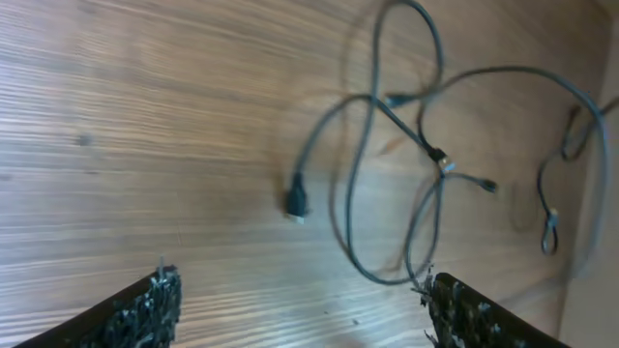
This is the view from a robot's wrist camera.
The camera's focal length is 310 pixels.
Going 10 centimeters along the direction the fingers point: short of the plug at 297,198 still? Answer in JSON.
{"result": true}
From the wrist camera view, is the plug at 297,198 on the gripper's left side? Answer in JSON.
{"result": true}
